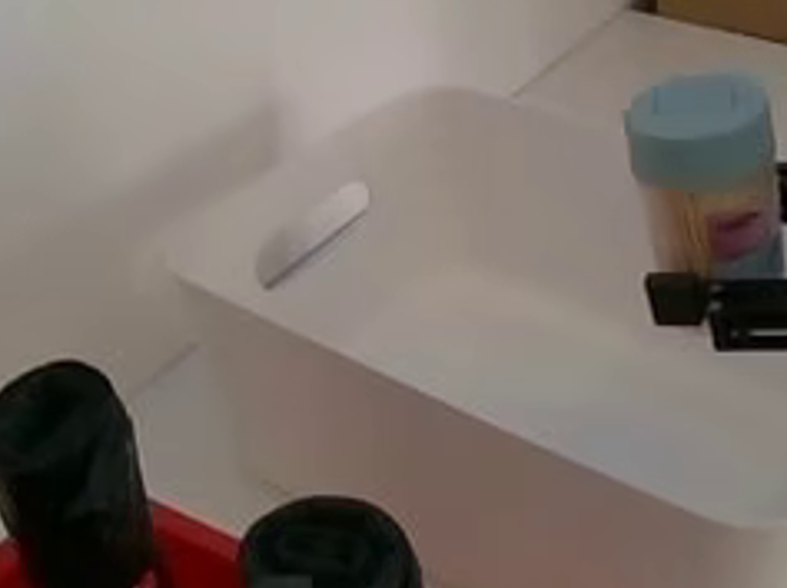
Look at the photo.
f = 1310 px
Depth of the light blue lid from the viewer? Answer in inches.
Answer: 16.8
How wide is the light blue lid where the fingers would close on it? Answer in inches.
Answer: 1.9
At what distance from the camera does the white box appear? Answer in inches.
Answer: 16.6
